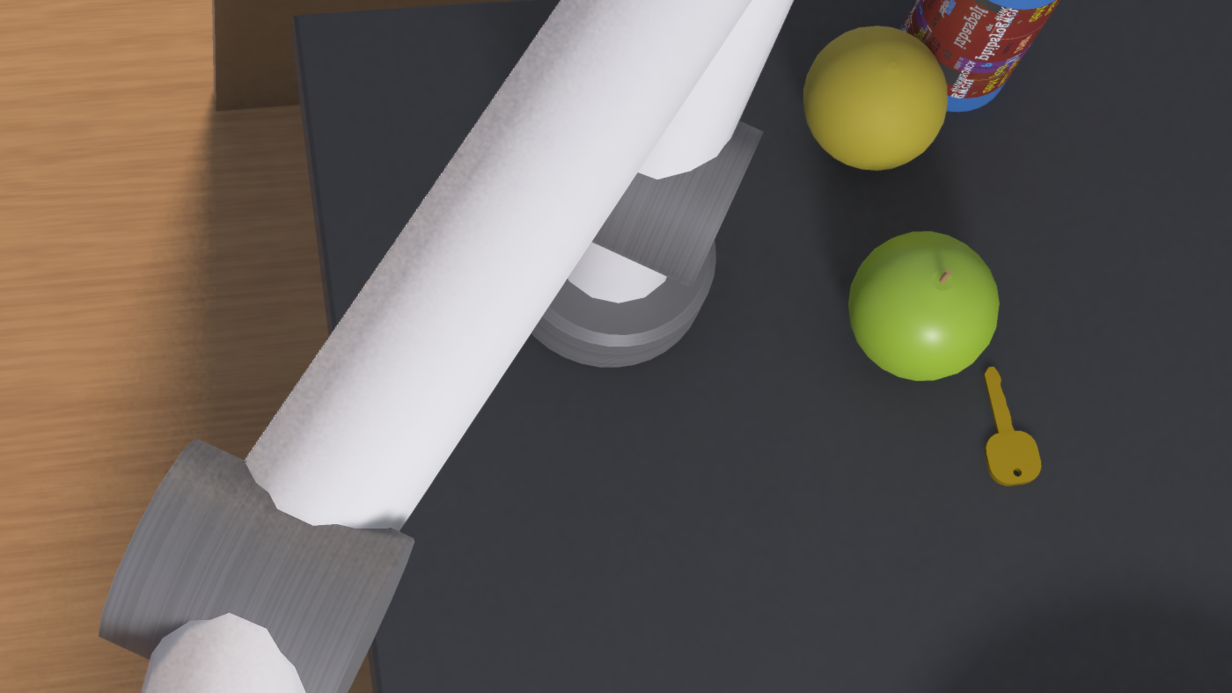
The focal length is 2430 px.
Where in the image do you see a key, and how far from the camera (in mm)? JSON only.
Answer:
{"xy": [1008, 441], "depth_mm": 1108}

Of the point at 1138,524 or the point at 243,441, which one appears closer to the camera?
the point at 1138,524

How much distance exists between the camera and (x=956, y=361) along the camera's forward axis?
1075 mm

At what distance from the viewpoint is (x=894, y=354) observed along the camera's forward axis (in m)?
1.07

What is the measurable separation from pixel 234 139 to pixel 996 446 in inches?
37.84

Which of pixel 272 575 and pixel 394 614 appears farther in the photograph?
pixel 394 614

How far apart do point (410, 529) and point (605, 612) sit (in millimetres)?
92

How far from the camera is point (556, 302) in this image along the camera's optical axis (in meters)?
1.06

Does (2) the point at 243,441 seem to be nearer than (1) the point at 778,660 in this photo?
No

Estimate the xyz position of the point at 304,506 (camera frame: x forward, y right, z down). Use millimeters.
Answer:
(756, -97, 50)

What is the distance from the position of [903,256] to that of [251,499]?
1.341 feet

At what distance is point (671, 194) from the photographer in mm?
969

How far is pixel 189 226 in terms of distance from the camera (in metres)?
1.89

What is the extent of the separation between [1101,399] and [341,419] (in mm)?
478

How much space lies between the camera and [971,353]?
107.8 cm

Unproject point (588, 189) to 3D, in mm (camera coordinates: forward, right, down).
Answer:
(794, -9, -51)

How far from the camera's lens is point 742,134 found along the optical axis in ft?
3.23

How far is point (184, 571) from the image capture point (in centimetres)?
74.1
